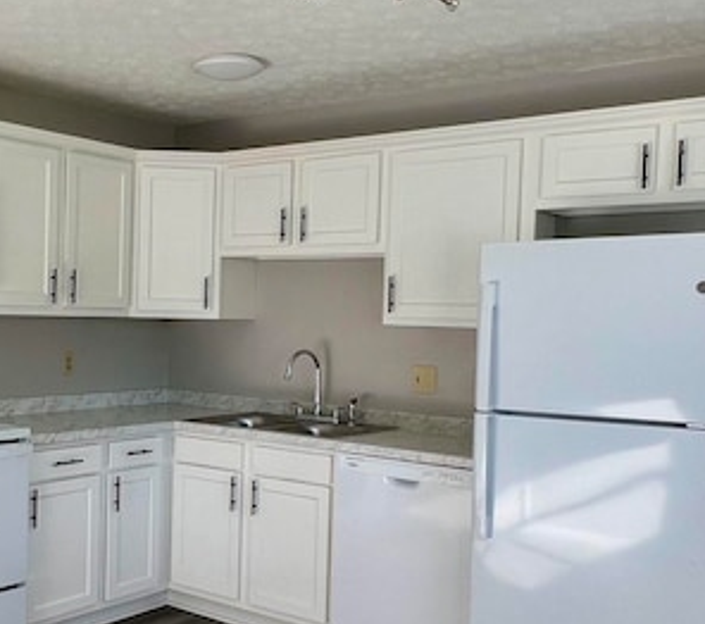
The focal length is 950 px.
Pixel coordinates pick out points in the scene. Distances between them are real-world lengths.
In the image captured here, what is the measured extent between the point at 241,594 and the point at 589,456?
1753 millimetres

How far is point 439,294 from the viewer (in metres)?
3.96

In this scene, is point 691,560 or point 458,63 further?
point 458,63

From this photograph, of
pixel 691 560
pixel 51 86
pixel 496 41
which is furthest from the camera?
pixel 51 86

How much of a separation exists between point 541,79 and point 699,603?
219 cm

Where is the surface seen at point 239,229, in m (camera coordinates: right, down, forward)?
(-0.55, -0.39, 4.52)

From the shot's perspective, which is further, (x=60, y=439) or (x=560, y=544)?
(x=60, y=439)

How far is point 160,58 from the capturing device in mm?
3779

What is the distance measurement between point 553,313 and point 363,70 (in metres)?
1.43

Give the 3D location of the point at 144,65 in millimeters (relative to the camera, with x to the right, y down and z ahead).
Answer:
(-878, -1038, 3889)

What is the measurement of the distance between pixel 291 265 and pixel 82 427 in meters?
1.40

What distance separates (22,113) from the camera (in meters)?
4.34

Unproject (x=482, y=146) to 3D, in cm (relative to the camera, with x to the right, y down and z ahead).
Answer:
(50, -66, 386)

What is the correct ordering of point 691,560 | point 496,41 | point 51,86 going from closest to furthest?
point 691,560, point 496,41, point 51,86

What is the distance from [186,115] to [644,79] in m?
2.26

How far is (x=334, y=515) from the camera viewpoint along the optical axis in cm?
387

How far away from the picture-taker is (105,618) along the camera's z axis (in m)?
4.13

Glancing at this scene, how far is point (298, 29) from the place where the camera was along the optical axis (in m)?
3.42

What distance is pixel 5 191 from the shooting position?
3.88 m

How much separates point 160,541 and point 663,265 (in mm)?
2491

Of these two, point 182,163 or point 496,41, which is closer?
point 496,41

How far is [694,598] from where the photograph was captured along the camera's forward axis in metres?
3.02

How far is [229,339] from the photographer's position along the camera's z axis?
16.5 ft
